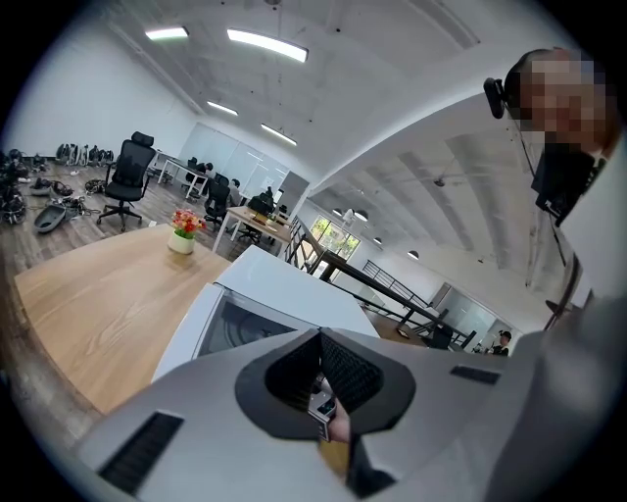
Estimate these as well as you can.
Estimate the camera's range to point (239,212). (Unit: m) 1.910 metres
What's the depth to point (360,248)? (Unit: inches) 233.5 inches
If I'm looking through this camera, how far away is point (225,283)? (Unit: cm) 23.8 centimetres
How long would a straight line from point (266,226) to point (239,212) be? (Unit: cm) 44.4 centimetres
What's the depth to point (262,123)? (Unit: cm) 355.3 centimetres
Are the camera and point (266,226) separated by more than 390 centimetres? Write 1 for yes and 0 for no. 0
